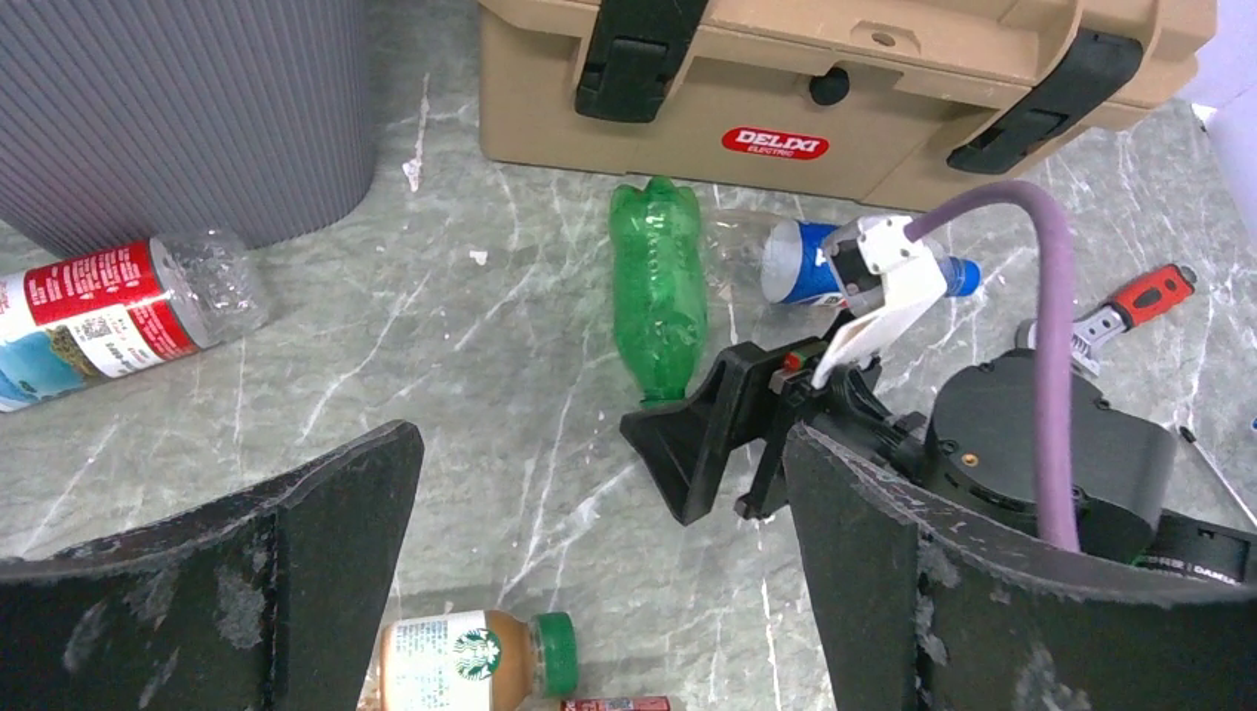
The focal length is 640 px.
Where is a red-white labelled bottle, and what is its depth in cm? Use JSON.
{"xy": [110, 311], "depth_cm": 30.7}
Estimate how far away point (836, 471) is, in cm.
11.3
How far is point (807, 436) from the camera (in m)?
0.135
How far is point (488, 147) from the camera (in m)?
0.442
